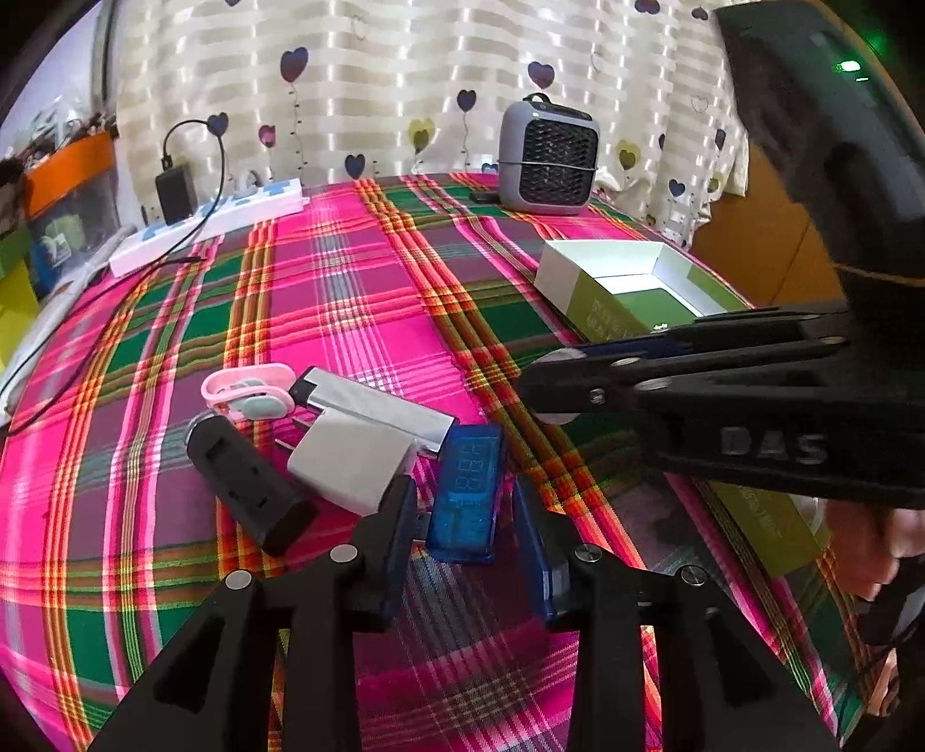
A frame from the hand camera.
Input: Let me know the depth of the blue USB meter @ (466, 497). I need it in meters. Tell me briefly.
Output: Measured from the camera, the blue USB meter @ (466, 497) is 0.118 meters away.
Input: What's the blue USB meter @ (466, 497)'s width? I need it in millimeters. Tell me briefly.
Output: The estimated width of the blue USB meter @ (466, 497) is 22 millimeters.
